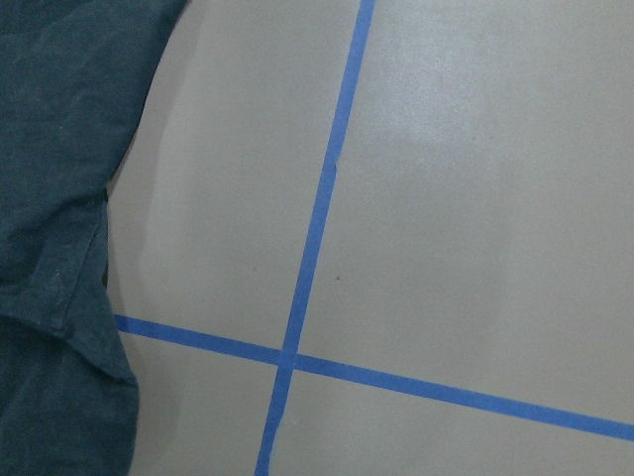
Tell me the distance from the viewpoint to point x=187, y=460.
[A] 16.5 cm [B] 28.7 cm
B
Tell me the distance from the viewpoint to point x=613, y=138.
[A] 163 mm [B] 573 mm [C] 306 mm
C
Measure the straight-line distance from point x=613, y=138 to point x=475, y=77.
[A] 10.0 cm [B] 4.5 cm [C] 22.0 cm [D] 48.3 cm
A
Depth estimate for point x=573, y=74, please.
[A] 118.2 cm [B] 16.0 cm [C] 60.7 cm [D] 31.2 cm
D
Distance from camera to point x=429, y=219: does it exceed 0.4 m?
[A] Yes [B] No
B
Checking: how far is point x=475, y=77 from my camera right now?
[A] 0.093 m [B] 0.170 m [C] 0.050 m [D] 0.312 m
D
